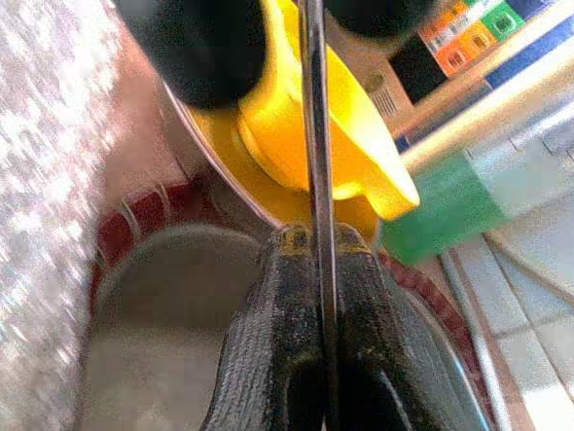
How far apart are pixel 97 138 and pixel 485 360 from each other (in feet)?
1.12

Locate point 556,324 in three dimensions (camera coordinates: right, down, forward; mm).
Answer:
(253, 103, 370)

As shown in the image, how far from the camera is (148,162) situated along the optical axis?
163 millimetres

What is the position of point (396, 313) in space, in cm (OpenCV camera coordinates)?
(1.8, 1.6, 6.3)

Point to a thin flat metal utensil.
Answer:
[315,131]

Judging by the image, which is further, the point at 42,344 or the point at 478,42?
the point at 478,42

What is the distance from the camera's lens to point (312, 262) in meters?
0.07

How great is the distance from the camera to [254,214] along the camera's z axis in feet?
0.50

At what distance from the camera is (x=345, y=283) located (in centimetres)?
6.9

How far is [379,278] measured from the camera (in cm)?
7.0

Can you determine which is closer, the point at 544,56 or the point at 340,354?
the point at 340,354

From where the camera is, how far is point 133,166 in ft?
0.51

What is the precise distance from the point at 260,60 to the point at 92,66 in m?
0.11

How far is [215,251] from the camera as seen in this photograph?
205 millimetres

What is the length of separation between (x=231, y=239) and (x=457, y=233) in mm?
176

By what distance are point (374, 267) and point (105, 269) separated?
94 millimetres

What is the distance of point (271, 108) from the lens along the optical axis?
18.6cm
